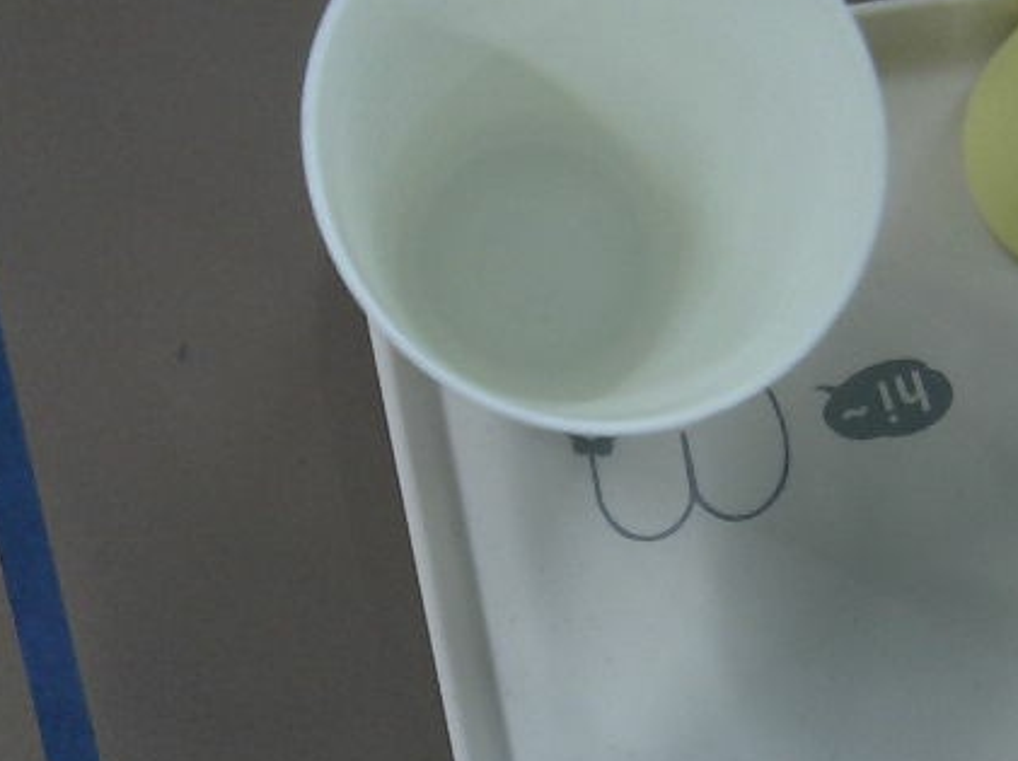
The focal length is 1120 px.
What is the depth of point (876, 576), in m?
0.237
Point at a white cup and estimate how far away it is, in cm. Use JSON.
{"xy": [598, 122], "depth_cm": 21.3}
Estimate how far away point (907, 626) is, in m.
0.238
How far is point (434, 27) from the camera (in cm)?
17.2
